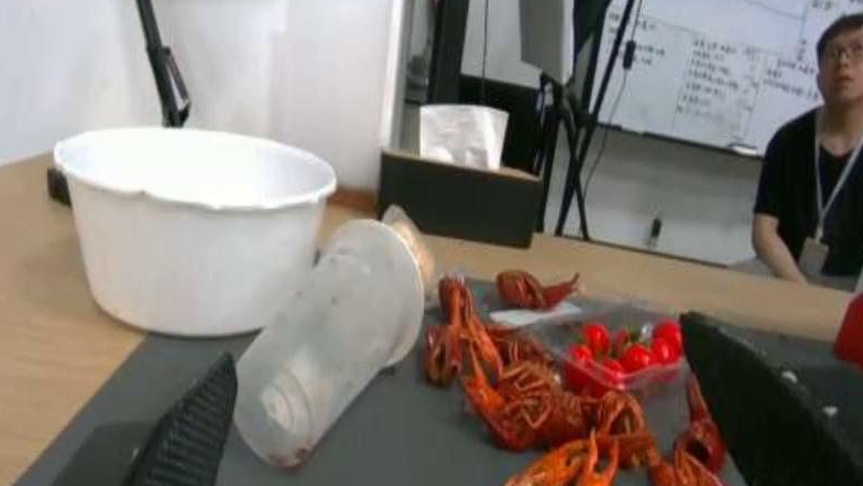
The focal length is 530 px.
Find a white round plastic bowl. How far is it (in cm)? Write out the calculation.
Location: (199, 223)
Edges: (76, 227), (314, 238)
Span in pixels = √((314 - 76)² + (238 - 227)²) = 238 px
Actual span ≈ 18.3 cm
Distance from the camera = focal length × actual span / span in pixels = 530 × 18.3 / 238 = 40.8 cm
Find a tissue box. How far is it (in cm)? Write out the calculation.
Location: (452, 201)
Edges: (380, 186), (537, 212)
Span in pixels = √((537 - 380)² + (212 - 186)²) = 159 px
Actual span ≈ 22.8 cm
Distance from the camera = focal length × actual span / span in pixels = 530 × 22.8 / 159 = 76.0 cm
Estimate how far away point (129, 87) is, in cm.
80.0
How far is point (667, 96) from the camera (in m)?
2.557
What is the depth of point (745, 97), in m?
2.549
